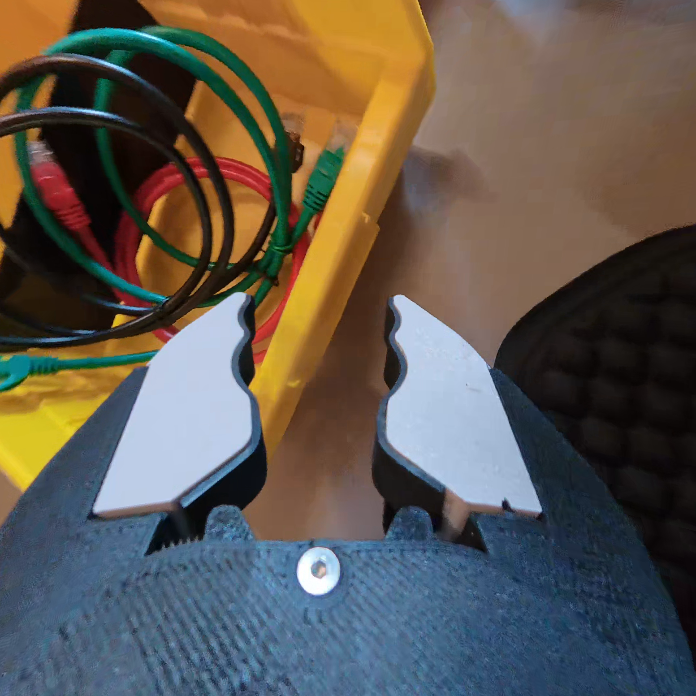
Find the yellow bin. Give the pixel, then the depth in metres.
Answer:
(356, 229), 0.140 metres

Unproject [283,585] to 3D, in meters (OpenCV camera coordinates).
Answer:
(-0.009, 0.031, 0.050)

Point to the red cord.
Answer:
[244, 175]

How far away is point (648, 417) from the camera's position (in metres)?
0.148

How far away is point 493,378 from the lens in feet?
0.306

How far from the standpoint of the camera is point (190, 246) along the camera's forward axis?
21.8 centimetres

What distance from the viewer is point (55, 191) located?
15.4 centimetres

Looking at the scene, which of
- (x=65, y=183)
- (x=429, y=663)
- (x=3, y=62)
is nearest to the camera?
(x=429, y=663)

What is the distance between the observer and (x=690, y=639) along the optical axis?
150 mm

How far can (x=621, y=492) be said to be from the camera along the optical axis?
15.2cm

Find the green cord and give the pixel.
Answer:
[217,66]

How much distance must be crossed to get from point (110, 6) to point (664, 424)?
11.48 inches

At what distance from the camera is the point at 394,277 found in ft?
0.621

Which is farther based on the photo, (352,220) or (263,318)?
(263,318)

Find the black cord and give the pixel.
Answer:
(77, 127)

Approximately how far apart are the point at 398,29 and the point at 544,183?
0.311 ft

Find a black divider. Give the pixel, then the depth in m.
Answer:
(110,10), 0.147 m

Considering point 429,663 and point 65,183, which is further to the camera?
point 65,183

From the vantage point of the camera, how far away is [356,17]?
116mm

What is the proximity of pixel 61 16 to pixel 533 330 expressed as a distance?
335 millimetres

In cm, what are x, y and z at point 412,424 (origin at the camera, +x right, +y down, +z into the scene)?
(1.3, 1.6, 7.9)

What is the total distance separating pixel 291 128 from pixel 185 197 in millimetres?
83
